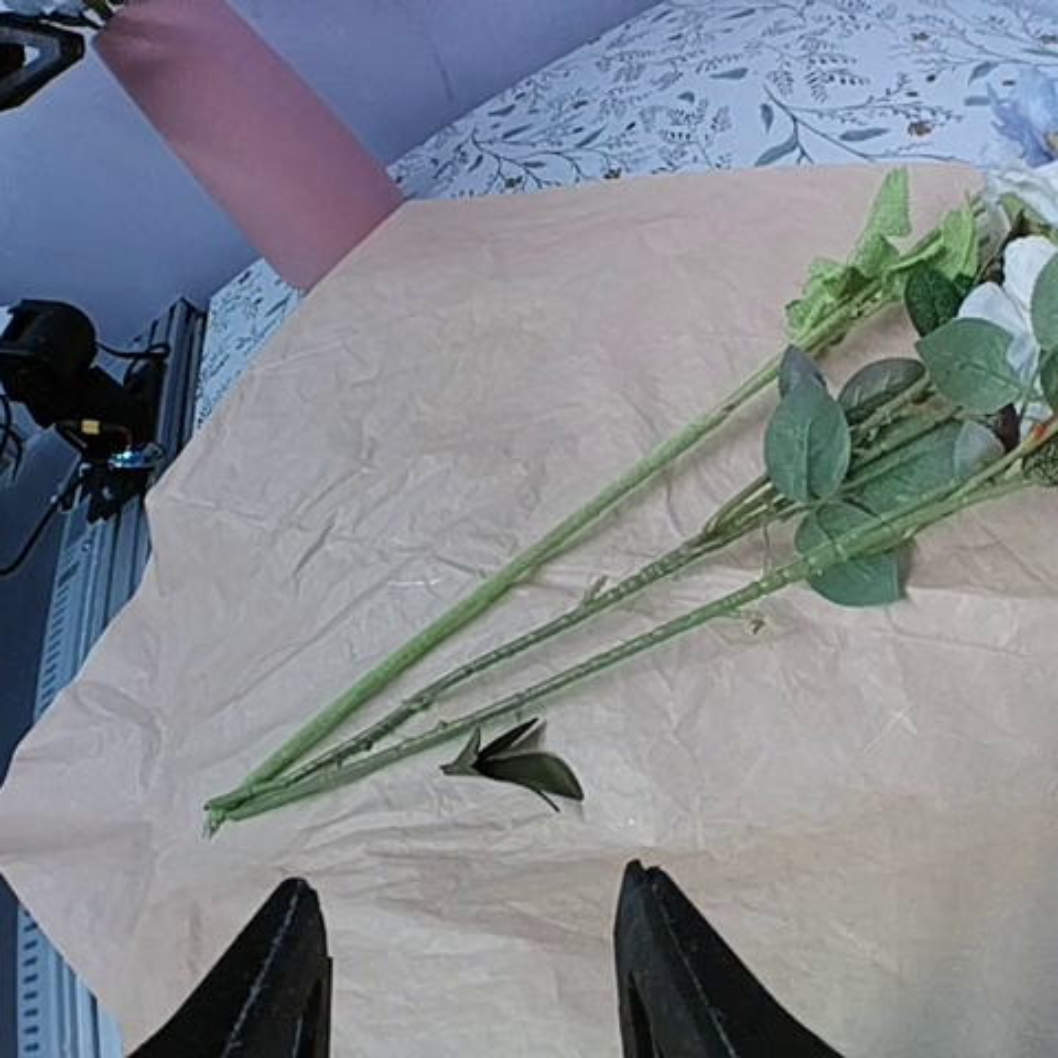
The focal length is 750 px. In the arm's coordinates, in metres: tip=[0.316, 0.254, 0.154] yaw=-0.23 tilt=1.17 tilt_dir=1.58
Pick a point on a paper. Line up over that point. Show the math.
Paper: at (907, 799)
Spot straight below the gripper: (710, 956)
Gap right in the picture ≈ 0.066 m
Gap up in the picture ≈ 0.032 m
Picture right, in the arm's axes = (cos(yaw), sin(yaw)) = (cos(-0.23), sin(-0.23)) = (0.974, -0.228)
Picture up, in the arm's axes = (-sin(yaw), cos(yaw)) = (0.228, 0.974)
Move = gap right · picture right + gap up · picture up = 0.066 · (0.974, -0.228) + 0.032 · (0.228, 0.974) = (0.072, 0.016) m
Goal = tip + move = (0.316, 0.254) + (0.072, 0.016) = (0.388, 0.270) m
Length of the move = √(0.072² + 0.016²) = 0.074 m
Lined up before moving (within 0.02 m)? 0.074 ≥ 0.02, so no
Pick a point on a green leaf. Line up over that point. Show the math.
Green leaf: at (807, 430)
Spot straight below the gripper: (710, 956)
Gap right in the picture ≈ 0.073 m
Gap up in the picture ≈ 0.155 m
Picture right, in the arm's axes = (cos(yaw), sin(yaw)) = (cos(-0.23), sin(-0.23)) = (0.974, -0.228)
Picture up, in the arm's axes = (-sin(yaw), cos(yaw)) = (0.228, 0.974)
Move = gap right · picture right + gap up · picture up = 0.073 · (0.974, -0.228) + 0.155 · (0.228, 0.974) = (0.106, 0.134) m
Goal = tip + move = (0.316, 0.254) + (0.106, 0.134) = (0.422, 0.388) m
Length of the move = √(0.106² + 0.134²) = 0.171 m
Lined up before moving (within 0.02 m)? 0.171 ≥ 0.02, so no
